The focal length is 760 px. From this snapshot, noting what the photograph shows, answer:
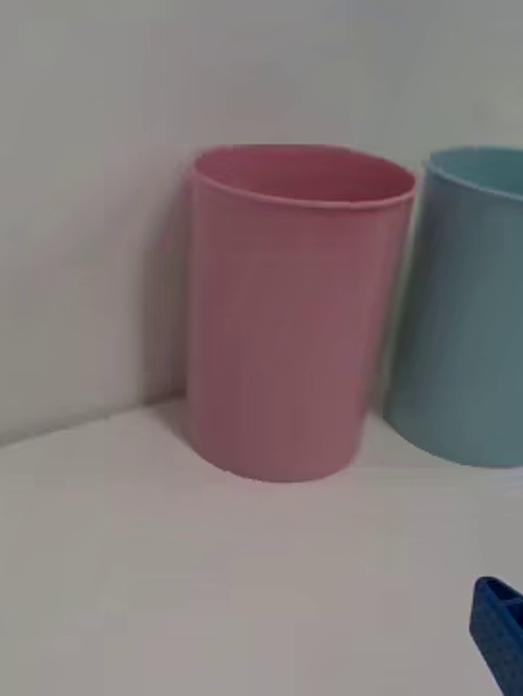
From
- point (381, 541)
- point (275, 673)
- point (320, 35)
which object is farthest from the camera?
point (320, 35)

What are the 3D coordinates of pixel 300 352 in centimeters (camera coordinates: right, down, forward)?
(2.7, 0.4, 53.3)

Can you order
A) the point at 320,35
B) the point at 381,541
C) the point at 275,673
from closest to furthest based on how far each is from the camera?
the point at 275,673 < the point at 381,541 < the point at 320,35

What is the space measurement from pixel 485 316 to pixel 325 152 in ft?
0.591

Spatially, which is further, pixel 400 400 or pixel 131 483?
pixel 400 400

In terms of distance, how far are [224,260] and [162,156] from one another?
0.112 meters

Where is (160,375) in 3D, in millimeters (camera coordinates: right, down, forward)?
(-89, 25, 657)

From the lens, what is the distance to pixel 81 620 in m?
0.434

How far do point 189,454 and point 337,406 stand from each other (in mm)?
127

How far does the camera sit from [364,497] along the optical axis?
576 mm

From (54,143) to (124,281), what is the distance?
122 mm

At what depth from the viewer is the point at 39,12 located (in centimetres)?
48.1

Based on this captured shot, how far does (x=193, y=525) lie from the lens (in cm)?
52.6

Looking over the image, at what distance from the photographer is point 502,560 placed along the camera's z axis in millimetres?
522

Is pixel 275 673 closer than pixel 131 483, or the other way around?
pixel 275 673

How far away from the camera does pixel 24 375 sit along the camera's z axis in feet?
1.894

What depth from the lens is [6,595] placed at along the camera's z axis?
0.445m

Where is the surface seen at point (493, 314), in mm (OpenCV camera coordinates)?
(169, -24, 573)

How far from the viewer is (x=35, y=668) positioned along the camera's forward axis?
0.398 meters

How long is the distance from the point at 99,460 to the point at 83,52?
11.65 inches

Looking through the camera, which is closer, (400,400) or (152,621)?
(152,621)

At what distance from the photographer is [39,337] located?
1.878 feet

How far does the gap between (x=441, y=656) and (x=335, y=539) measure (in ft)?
0.382
